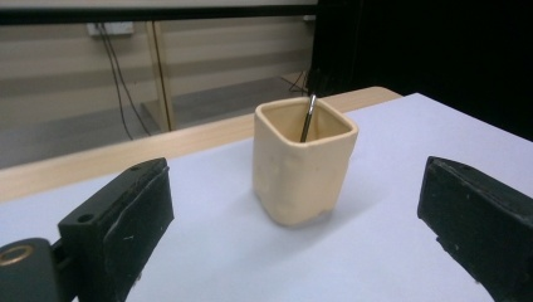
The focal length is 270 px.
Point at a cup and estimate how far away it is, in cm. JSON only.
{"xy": [298, 174], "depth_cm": 24.2}
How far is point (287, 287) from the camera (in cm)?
23.8
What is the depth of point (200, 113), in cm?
175.5
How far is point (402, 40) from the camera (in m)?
1.19
